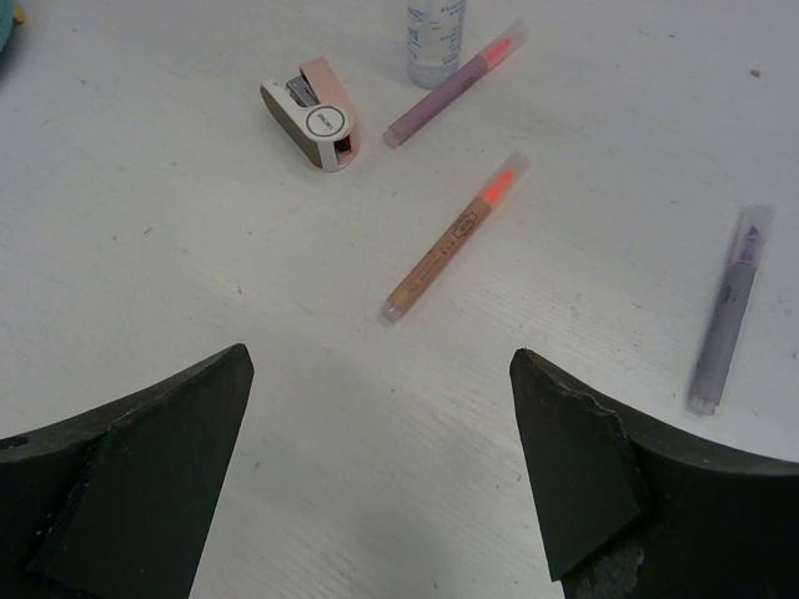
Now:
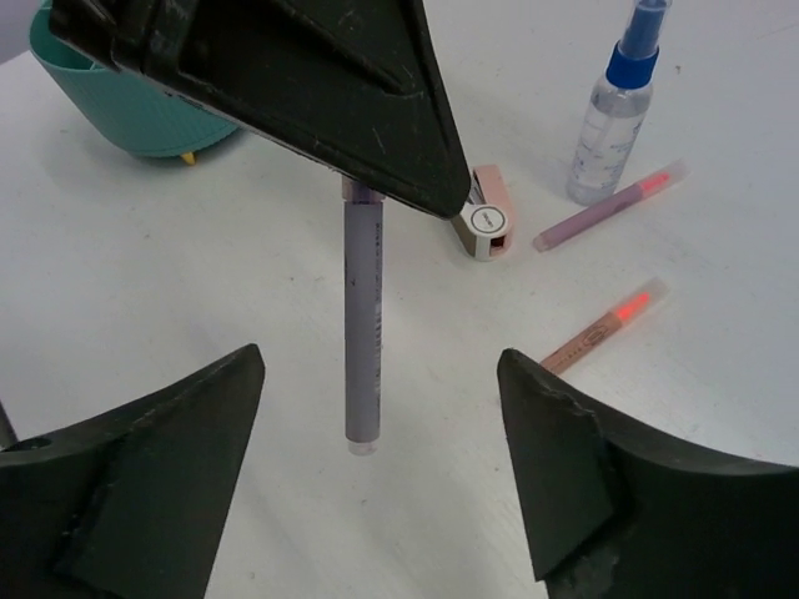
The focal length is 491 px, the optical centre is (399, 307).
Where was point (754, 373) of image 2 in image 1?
[623, 228]
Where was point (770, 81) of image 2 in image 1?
out of view
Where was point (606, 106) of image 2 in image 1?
out of view
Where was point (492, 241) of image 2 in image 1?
[336, 145]
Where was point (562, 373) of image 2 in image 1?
[440, 273]
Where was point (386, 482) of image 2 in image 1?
[279, 437]
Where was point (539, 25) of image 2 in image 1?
out of view
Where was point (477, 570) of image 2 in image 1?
[395, 498]
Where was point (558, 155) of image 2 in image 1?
[392, 37]
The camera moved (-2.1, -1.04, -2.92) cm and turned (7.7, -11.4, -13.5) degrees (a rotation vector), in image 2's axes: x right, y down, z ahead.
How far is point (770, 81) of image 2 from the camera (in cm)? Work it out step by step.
Match in image 1: out of view, so can't triangulate
Estimated depth ≈ 36.7 cm
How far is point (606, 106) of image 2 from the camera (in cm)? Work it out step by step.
Match in image 1: out of view, so can't triangulate
Estimated depth ≈ 26.6 cm
